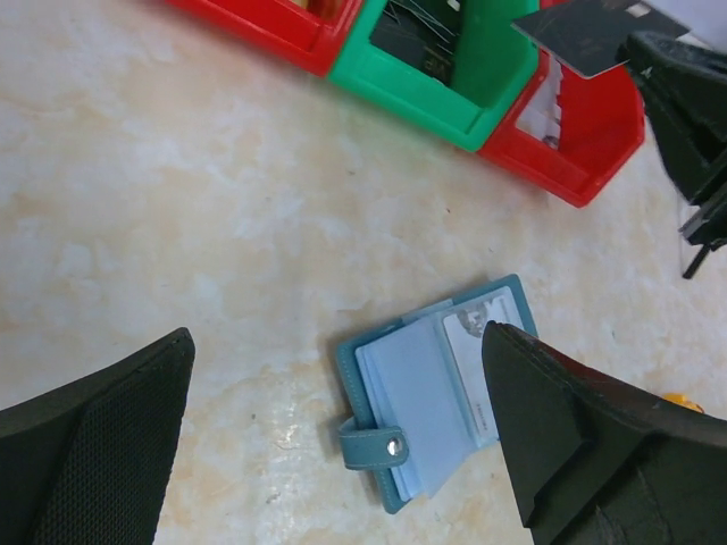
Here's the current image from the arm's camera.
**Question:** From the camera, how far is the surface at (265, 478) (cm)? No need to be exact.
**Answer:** 26 cm

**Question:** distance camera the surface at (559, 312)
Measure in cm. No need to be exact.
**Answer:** 41 cm

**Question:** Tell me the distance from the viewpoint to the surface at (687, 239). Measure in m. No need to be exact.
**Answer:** 0.24 m

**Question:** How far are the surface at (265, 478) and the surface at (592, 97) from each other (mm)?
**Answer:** 395 mm

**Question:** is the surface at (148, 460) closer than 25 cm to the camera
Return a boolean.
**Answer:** True

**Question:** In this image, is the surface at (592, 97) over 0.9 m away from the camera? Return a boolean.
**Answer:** False

